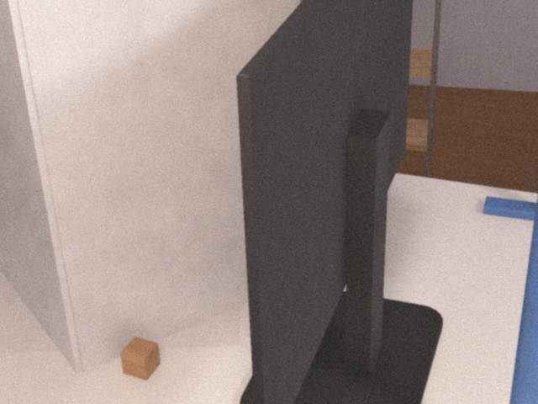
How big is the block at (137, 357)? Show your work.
Actual size ≈ 4.5 cm
Opposite edges: (120, 352), (160, 364)
Size in the image = √((160 − 120)² + (364 − 352)²) = 42 px
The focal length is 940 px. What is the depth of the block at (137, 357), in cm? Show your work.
Distance = focal length × actual size ÷ size in the image = 940 × 4.5 ÷ 42 = 100.7 cm
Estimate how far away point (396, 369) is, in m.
0.950
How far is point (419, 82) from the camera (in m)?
3.680
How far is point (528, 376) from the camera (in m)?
0.794
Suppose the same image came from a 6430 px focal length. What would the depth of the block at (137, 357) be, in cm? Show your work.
Distance = focal length × actual size ÷ size in the image = 6430 × 4.5 ÷ 42 = 688.9 cm
